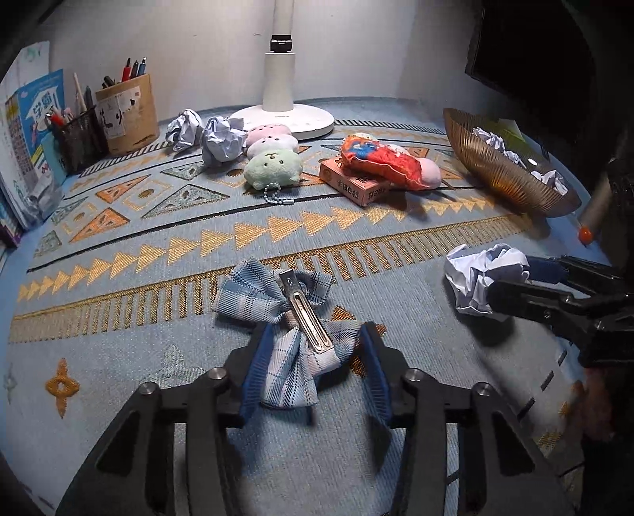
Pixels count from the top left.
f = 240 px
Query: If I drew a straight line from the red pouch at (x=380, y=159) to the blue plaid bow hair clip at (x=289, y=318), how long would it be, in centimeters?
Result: 15.5 centimeters
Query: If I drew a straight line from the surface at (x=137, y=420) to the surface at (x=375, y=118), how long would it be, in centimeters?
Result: 51.3 centimeters
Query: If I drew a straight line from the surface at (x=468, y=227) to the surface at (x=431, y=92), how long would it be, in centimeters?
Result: 44.5 centimeters
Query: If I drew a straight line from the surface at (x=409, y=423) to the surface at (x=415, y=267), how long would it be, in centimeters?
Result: 12.6 centimeters
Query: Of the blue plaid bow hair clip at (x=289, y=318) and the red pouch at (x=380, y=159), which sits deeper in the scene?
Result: the red pouch
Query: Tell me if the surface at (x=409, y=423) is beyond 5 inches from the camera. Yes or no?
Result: no
